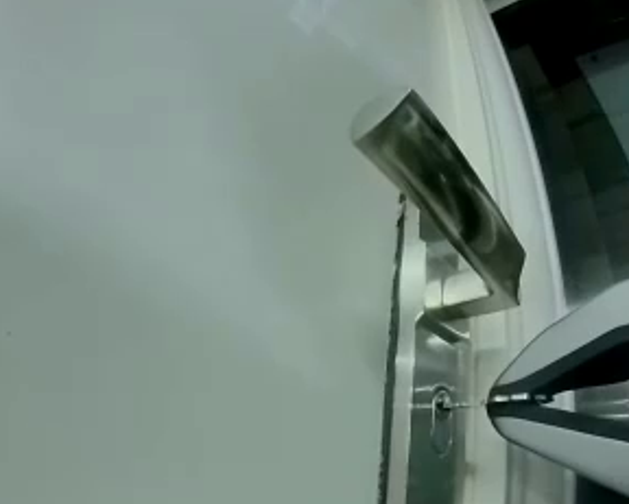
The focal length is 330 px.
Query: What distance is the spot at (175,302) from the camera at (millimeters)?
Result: about 108 millimeters
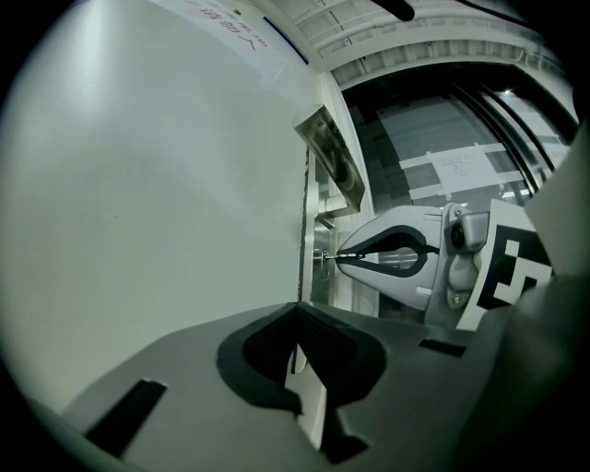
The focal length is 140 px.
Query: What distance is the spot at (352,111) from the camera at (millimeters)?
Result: about 682 millimeters
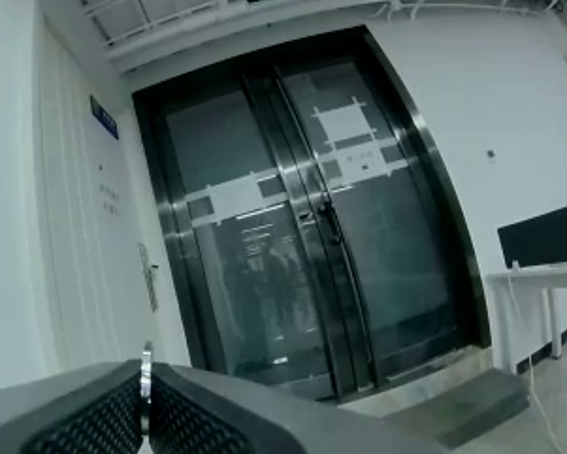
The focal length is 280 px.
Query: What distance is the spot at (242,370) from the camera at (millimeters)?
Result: about 1678 millimeters
